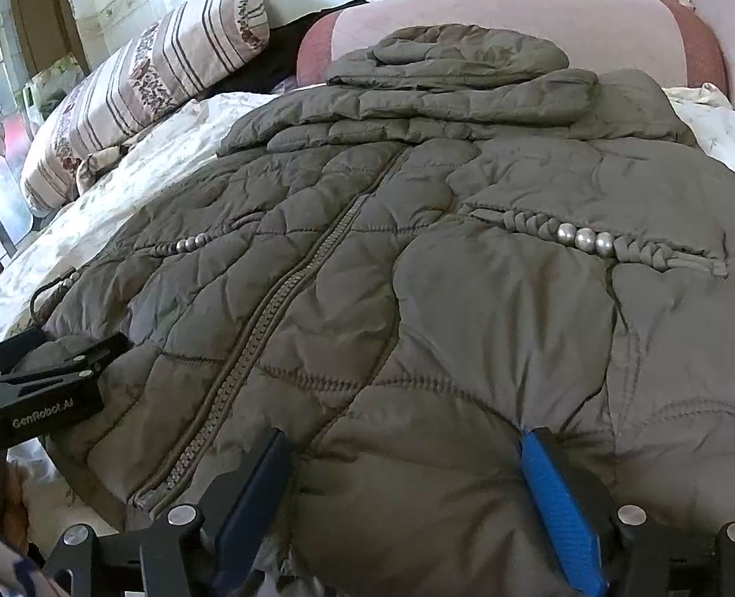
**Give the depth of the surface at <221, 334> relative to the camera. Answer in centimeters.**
about 16.3 centimeters

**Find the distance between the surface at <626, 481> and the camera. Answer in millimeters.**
about 86 millimeters

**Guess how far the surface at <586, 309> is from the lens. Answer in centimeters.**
about 12.8 centimeters

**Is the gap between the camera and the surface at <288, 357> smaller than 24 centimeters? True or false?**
true

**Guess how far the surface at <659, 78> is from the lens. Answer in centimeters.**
about 45.6 centimeters

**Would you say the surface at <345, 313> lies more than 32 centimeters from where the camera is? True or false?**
false

